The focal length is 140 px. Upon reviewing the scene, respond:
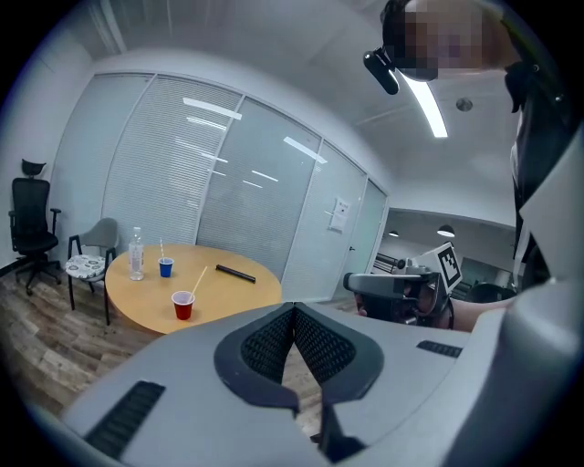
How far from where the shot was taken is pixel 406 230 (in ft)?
11.907

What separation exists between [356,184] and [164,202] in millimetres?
2544

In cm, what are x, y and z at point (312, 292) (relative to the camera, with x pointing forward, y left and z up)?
(207.4, -33.0, -94.1)

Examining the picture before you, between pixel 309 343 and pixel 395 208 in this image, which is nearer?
pixel 309 343

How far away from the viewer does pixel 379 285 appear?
0.501 ft

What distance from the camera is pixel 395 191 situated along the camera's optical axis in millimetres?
2616

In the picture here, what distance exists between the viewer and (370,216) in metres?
2.409

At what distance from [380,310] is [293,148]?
5.697 feet

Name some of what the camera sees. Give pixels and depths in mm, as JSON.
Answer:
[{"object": "black bar", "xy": [234, 273], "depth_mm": 786}, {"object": "red cup", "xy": [183, 305], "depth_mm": 339}]

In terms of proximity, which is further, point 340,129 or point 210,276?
point 340,129

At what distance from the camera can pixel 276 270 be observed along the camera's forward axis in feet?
5.576

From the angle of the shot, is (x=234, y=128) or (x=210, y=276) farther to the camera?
(x=234, y=128)

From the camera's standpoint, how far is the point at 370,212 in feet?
7.808

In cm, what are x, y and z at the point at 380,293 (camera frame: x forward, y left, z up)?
(15.1, -11.3, -7.7)

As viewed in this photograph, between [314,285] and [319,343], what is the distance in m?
2.148

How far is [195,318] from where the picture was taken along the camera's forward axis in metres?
0.374

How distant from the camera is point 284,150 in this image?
1440mm

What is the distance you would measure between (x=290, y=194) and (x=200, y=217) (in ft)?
3.299
